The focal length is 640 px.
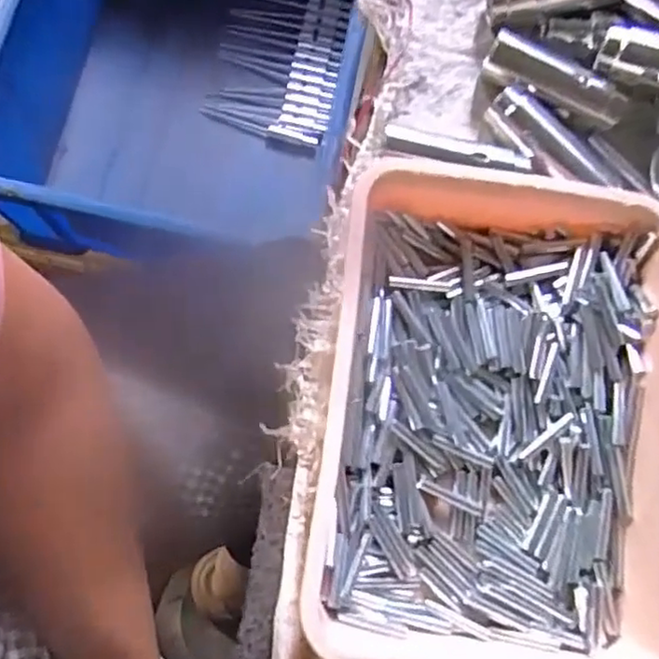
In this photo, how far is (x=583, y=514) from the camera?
27.5 centimetres

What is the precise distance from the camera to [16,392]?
307 mm

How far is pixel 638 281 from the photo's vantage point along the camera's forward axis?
0.290 metres

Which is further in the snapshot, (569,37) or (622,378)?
(569,37)

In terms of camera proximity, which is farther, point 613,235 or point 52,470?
point 52,470

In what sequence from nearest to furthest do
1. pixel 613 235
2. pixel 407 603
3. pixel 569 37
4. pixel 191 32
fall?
1. pixel 407 603
2. pixel 613 235
3. pixel 569 37
4. pixel 191 32

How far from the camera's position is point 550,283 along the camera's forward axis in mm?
292

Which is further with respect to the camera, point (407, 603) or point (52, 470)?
point (52, 470)

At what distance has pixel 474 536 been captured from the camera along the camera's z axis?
0.900 feet

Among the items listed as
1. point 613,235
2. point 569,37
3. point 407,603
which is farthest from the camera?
point 569,37

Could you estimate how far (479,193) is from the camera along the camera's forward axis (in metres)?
0.283

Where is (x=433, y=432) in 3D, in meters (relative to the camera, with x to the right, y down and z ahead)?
(0.044, 0.044, 0.278)

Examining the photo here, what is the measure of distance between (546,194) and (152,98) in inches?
19.79

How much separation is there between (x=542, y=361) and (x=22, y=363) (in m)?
0.241

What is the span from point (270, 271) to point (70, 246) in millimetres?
194

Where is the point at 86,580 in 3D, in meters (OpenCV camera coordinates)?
(-0.141, 0.145, 0.362)

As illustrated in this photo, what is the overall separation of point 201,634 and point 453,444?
2.152 feet

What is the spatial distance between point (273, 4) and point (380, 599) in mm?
625

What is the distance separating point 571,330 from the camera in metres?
0.288

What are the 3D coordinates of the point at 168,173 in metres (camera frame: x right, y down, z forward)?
(-0.163, -0.157, 0.644)

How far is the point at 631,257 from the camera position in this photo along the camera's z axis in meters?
0.290

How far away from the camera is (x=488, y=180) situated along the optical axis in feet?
0.907

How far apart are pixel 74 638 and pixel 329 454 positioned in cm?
23.8
